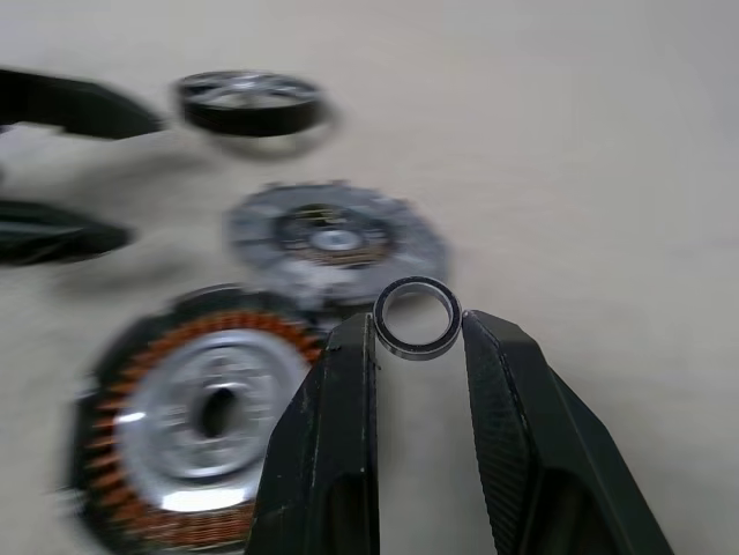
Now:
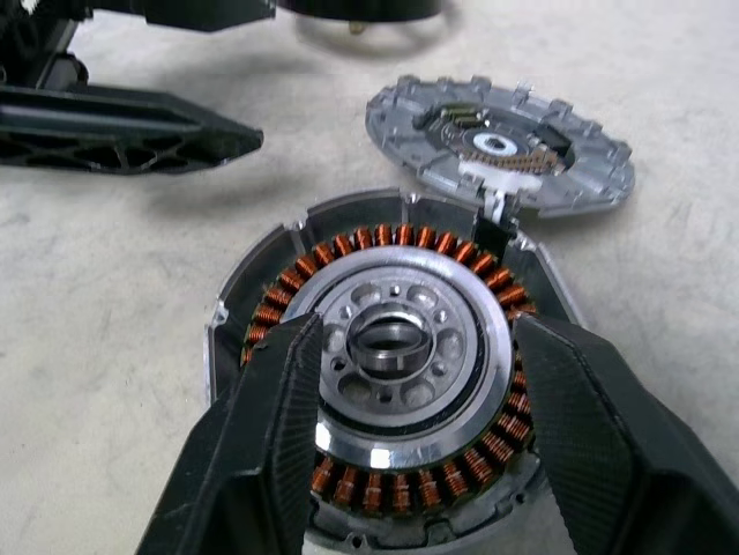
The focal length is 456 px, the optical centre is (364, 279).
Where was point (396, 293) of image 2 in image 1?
[232, 367]
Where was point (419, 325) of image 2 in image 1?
[246, 393]
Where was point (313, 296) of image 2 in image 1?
[165, 370]
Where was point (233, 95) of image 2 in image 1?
[141, 191]
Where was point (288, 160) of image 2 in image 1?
[178, 248]
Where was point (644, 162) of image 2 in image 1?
[466, 250]
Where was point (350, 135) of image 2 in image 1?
hidden
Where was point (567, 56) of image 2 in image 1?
[422, 158]
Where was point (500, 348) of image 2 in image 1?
hidden
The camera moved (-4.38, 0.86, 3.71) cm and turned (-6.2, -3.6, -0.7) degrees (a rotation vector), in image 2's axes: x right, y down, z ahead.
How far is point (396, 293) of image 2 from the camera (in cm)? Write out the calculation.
Same point in image 1: (232, 367)
Lens distortion: small
Without the rotation = (232, 367) rotated by (6.2, 3.6, 0.7) degrees = (263, 314)
Shift in x = 263 - 396 = -133 px
Pixels from centre = 263 - 364 = -101 px
Depth = (focal length · move right - pixels from centre · move ahead) / shift = (456 · (-4.38) - (-101) · 3.71) / (-133) = (-1997.28 - (-374.71)) / (-133) = -1622.57 / (-133) = 12.2 cm
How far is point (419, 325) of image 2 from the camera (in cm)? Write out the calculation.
Same point in image 1: (246, 393)
Lens distortion: small
Without the rotation = (246, 393) rotated by (6.2, 3.6, 0.7) degrees = (277, 339)
Shift in x = 277 - 419 = -142 px
Pixels from centre = 277 - 364 = -87 px
Depth = (focal length · move right - pixels from centre · move ahead) / shift = (456 · (-4.38) - (-87) · 3.71) / (-142) = (-1997.28 - (-322.77)) / (-142) = -1674.51 / (-142) = 11.8 cm
